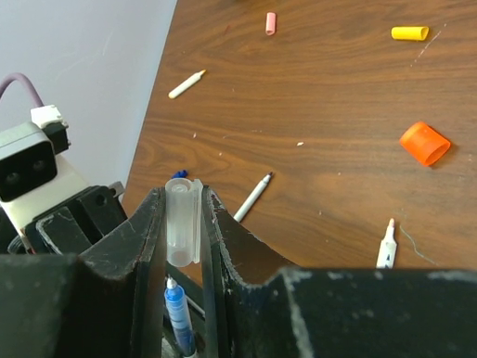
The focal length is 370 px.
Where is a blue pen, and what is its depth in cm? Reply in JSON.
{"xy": [178, 313], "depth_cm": 17.3}
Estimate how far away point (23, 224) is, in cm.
24.3
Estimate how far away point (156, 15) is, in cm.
84.6
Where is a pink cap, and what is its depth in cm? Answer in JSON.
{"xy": [271, 24], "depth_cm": 52.2}
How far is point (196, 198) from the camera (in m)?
0.141
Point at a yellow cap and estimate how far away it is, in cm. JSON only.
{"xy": [408, 32], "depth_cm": 34.7}
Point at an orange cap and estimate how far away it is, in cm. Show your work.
Pixel: (426, 143)
Opposite edges: (412, 156), (436, 131)
Span in pixels = √((436 - 412)² + (156 - 131)²) = 35 px
True span ≈ 2.8 cm
Depth = focal length × true span / span in pixels = 370 × 2.8 / 35 = 29.6 cm
